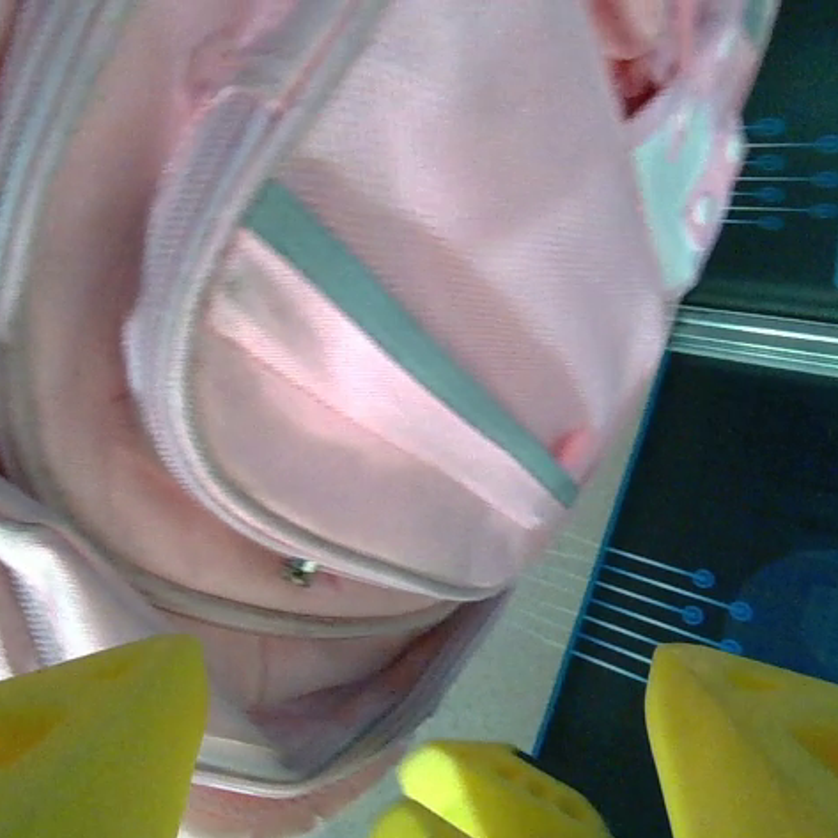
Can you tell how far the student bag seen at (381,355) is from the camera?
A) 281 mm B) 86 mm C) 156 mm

C)

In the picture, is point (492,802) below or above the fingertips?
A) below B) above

A)

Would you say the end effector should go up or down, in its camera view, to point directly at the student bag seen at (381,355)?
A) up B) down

A)

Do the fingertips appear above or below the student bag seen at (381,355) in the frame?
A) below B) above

A)

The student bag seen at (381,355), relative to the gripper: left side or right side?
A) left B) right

A)

